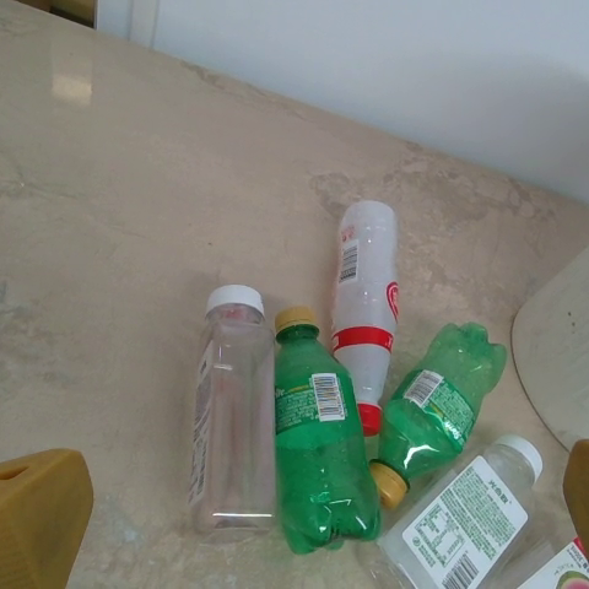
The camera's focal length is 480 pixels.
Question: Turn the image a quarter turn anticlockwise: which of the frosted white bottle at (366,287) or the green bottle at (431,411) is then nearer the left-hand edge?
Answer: The frosted white bottle.

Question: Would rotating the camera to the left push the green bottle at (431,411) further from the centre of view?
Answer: Yes.

